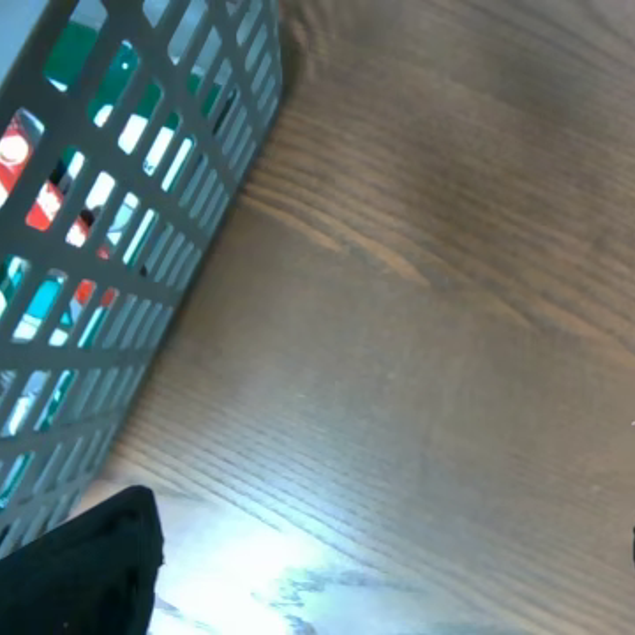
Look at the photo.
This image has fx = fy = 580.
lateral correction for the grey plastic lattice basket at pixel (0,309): Left
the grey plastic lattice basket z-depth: 17.4 cm
